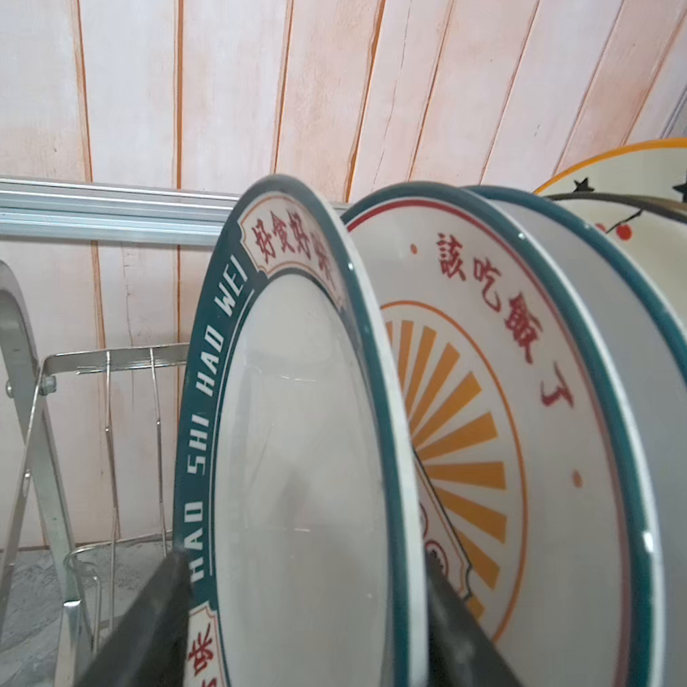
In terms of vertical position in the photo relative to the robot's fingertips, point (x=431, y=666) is further down.
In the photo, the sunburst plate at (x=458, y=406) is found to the right of the gripper.
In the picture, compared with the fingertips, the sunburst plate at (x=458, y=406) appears higher.
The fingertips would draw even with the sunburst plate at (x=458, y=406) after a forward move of 2.4 in.
